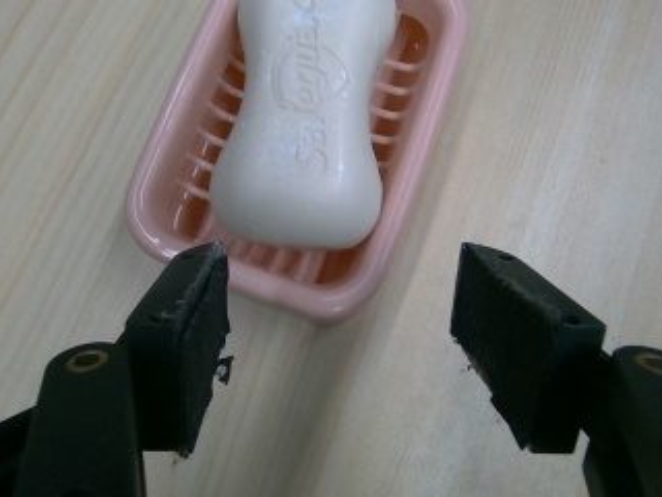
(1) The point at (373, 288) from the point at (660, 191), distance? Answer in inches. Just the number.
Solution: 4.9
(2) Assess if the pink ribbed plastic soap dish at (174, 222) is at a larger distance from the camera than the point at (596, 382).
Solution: Yep.
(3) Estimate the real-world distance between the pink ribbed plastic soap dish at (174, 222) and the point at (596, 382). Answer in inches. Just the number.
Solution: 4.8
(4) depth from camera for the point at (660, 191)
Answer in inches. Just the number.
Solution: 6.9
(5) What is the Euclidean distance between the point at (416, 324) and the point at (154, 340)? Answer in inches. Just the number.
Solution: 4.4
